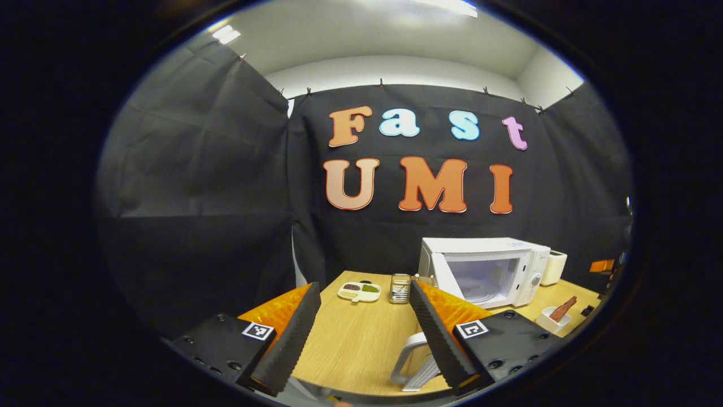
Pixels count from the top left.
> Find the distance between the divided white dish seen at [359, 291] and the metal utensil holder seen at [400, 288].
163 mm
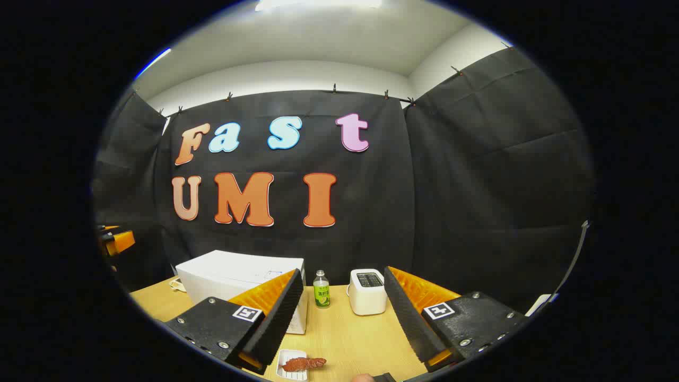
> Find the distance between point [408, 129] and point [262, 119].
1008 mm
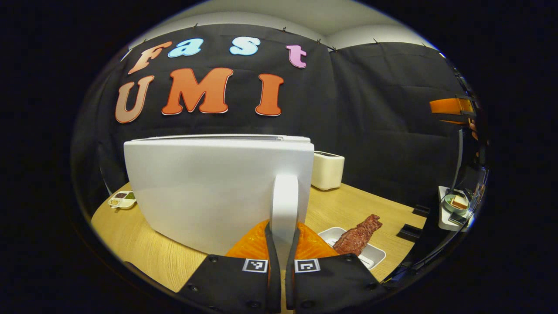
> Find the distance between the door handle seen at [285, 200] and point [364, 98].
1132 mm
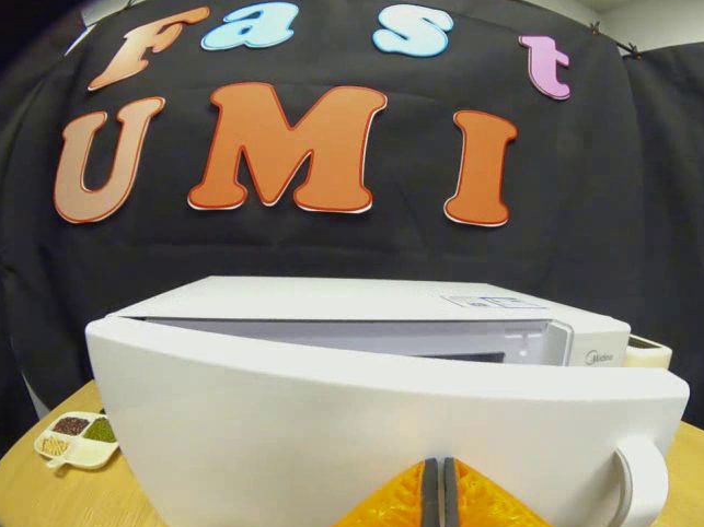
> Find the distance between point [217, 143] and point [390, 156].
362 mm
